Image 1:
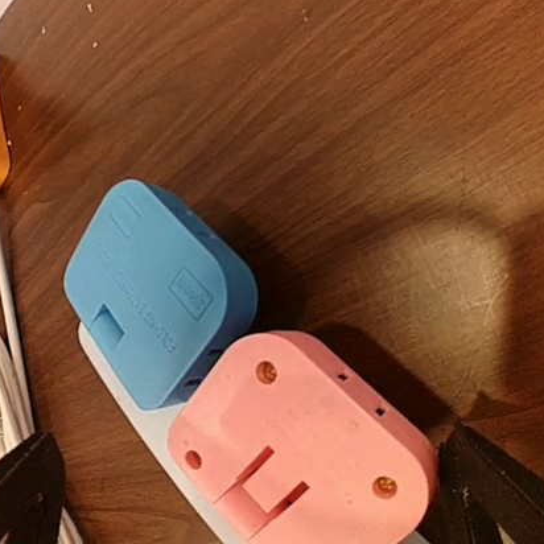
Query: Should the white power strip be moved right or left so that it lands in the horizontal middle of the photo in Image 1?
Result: right
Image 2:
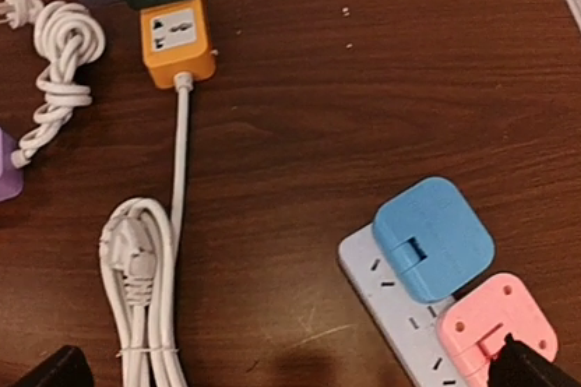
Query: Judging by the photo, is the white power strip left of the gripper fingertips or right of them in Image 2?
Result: right
